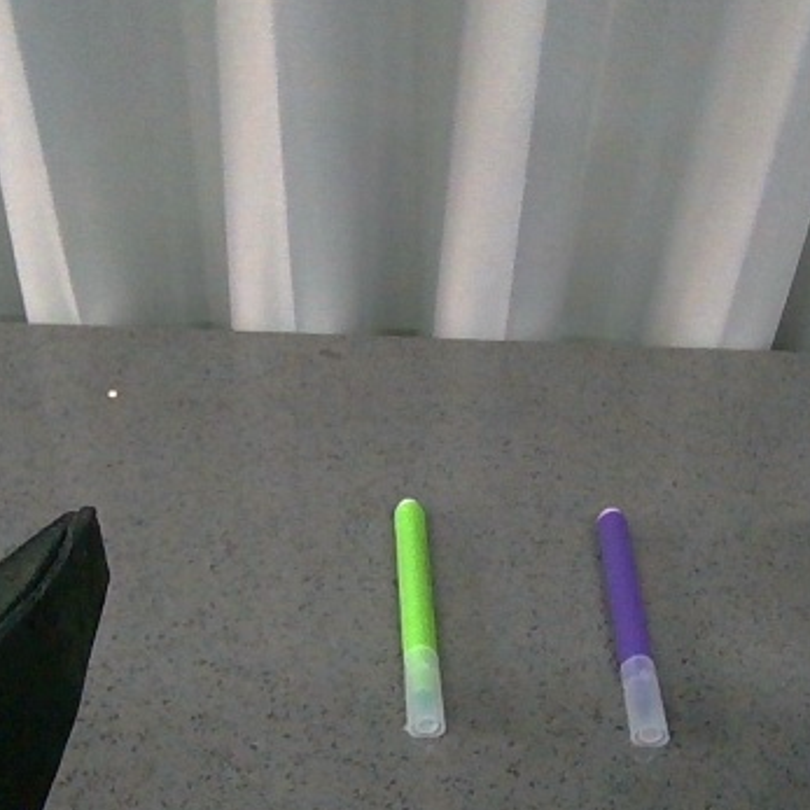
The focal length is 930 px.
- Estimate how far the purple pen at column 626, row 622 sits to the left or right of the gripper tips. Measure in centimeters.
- 10.4 centimeters right, roughly.
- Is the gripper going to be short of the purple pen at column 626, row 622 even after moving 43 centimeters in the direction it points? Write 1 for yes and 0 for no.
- 0
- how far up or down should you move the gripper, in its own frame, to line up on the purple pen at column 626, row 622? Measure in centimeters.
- Shift 25.7 centimeters down.
